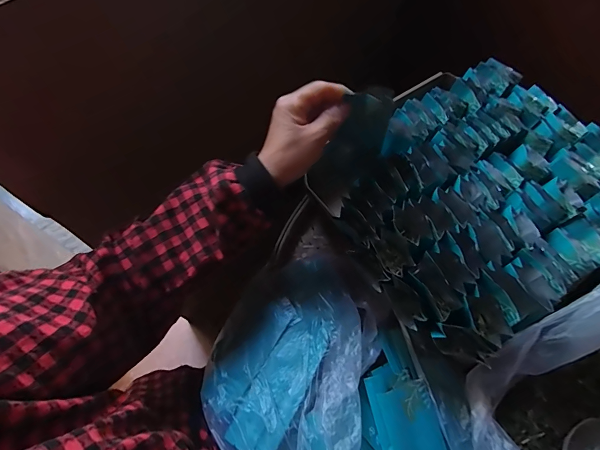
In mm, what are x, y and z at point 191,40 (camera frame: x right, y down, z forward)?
(-154, -263, 499)

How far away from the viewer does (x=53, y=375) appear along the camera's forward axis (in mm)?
247

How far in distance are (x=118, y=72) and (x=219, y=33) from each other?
0.153m

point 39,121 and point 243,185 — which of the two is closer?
point 243,185

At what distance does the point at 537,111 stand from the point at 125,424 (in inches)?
21.67

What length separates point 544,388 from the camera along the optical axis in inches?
13.51

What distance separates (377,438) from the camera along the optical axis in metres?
0.373

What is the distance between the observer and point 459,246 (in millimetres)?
350

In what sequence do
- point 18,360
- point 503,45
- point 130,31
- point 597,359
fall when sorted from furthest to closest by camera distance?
point 503,45, point 130,31, point 597,359, point 18,360

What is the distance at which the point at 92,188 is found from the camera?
594 mm

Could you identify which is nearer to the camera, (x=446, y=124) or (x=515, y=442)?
(x=515, y=442)

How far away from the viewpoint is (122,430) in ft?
0.848

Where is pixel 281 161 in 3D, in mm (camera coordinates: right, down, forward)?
(-19, -62, 347)

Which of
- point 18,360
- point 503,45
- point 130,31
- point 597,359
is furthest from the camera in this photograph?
point 503,45

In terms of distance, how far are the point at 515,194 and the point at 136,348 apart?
43.1 cm

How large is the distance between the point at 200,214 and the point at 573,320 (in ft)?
1.159

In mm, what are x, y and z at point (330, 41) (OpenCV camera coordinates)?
(54, -327, 628)

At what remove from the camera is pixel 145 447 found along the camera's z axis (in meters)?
0.257

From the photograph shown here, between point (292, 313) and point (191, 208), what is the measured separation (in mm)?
168

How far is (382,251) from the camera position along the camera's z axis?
39.2 cm

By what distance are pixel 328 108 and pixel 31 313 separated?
1.025 ft

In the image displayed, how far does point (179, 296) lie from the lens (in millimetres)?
369

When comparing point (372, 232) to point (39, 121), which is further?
point (39, 121)
